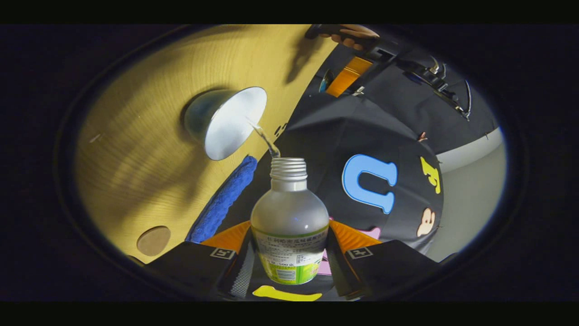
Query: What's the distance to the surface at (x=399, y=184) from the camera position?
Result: About 53.4 cm.
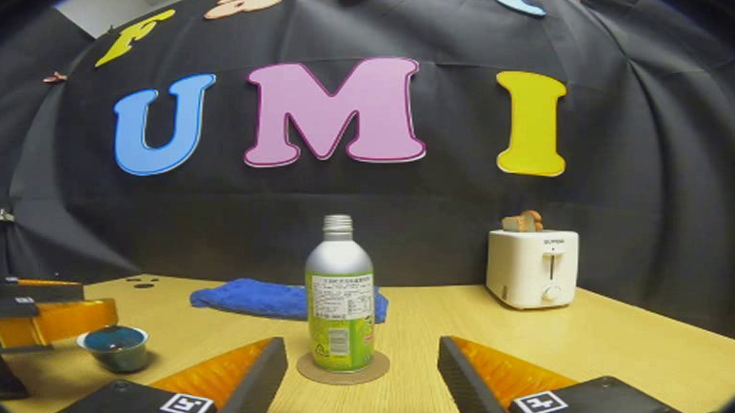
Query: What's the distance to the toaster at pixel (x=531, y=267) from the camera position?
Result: About 43.7 cm.
